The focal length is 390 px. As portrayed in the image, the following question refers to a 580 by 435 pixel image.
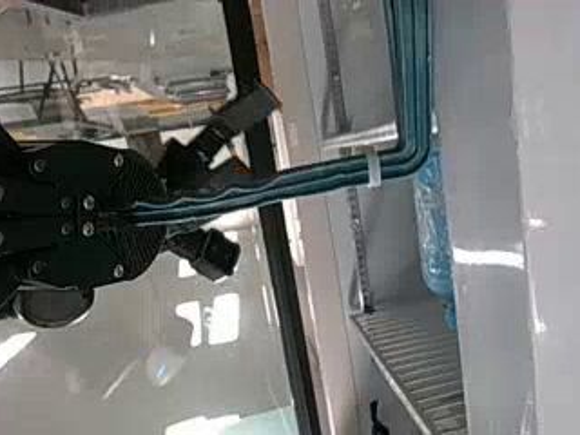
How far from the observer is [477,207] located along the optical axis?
0.447 ft

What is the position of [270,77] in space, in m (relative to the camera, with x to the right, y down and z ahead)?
(-0.030, -0.218, 0.608)

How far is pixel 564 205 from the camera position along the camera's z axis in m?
0.114

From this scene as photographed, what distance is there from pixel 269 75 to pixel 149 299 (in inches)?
16.60

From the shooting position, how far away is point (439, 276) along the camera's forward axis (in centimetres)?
39.7

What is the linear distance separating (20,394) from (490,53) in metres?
0.815

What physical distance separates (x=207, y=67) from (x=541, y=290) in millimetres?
633

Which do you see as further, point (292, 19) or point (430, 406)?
point (292, 19)

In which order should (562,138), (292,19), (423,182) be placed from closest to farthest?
(562,138) < (423,182) < (292,19)

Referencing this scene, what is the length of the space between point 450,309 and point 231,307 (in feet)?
1.286

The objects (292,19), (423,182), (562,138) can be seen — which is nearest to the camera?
(562,138)

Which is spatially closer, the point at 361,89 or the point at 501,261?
the point at 501,261

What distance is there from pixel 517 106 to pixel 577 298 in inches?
2.42

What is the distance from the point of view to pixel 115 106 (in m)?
0.642

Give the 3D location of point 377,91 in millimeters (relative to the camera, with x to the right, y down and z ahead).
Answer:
(139, -200, 619)

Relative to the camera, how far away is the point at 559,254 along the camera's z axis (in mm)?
116

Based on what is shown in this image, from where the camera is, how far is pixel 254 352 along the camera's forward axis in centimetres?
70.2

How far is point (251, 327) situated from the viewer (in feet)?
2.282

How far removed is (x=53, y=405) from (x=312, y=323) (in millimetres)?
460

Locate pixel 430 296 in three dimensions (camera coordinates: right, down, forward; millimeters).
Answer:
(242, 136, 677)

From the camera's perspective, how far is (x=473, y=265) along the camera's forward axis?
0.145 meters

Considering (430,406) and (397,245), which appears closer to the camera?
(430,406)

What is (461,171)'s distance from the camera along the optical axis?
142 millimetres
